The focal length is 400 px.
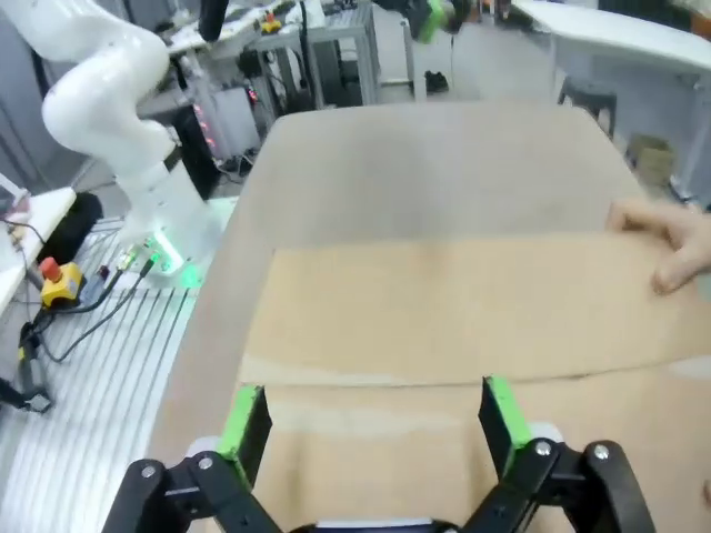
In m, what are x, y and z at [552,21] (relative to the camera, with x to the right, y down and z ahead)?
(0.669, -0.866, 1.057)

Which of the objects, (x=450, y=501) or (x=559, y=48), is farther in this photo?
(x=559, y=48)

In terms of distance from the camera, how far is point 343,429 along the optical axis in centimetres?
21.6

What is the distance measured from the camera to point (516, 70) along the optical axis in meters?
2.627

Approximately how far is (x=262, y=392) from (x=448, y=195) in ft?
1.363

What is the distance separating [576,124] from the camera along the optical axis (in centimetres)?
59.3

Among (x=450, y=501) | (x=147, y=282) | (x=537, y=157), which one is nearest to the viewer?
(x=450, y=501)

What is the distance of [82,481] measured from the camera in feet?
1.371

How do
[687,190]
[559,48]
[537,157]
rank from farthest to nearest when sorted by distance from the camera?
[687,190] → [559,48] → [537,157]

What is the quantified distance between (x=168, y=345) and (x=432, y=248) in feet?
1.469

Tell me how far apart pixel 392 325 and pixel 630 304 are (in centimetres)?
17.2

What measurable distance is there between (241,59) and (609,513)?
2090 mm

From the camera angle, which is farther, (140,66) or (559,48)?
(559,48)

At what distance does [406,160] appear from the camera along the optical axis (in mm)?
556

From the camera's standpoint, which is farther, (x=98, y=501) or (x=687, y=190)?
(x=687, y=190)

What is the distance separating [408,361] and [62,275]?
707mm

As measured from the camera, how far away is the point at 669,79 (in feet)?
8.682

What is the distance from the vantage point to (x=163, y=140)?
527mm

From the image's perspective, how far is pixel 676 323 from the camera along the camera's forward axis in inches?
8.62

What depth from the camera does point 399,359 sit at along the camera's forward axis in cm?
24.2

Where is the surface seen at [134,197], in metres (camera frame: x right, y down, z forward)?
(-0.344, -0.123, 0.553)

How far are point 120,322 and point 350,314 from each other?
1.703 feet

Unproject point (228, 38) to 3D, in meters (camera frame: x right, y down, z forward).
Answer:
(-0.618, -1.152, 1.642)
